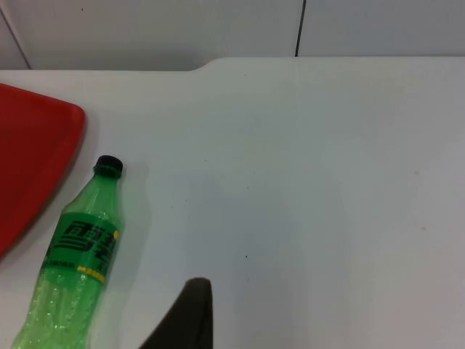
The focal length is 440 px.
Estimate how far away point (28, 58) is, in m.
0.657
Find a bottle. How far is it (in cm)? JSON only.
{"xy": [73, 274], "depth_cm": 41.5}
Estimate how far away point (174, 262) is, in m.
0.481
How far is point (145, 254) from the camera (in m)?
0.487
